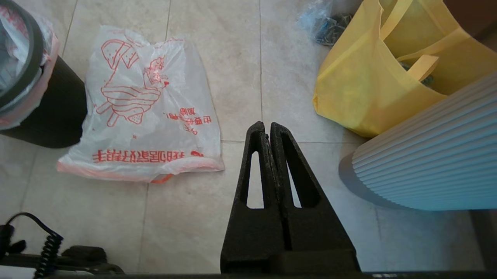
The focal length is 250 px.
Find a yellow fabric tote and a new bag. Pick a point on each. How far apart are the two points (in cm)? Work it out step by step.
Yellow fabric tote: pixel (368, 77), depth ≈ 54.0 cm
New bag: pixel (143, 112), depth ≈ 61.1 cm
Difference in the image plane ≈ 52.6 cm
Depth difference = 61.1 − 54.0 = 7.1 cm
Straight-line distance = √(difference in the image plane² + depth difference²) = √(52.6² + 7.1²) = 53.1 cm
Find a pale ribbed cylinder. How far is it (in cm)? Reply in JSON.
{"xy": [430, 155], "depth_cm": 38.2}
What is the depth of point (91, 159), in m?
0.54
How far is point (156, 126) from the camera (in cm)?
60.9
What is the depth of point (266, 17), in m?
0.85
